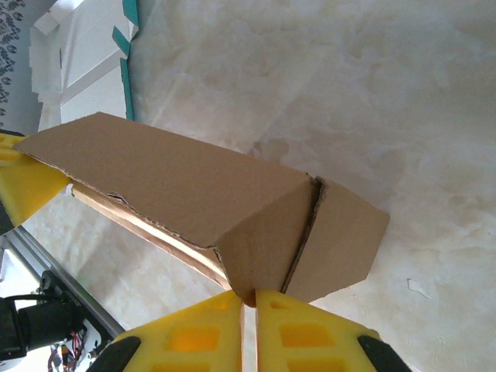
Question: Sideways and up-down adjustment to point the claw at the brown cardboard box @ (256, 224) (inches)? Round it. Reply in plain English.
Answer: Move 0 inches right and 1 inch up.

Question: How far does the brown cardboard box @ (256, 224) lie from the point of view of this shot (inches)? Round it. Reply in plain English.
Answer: About 3 inches.

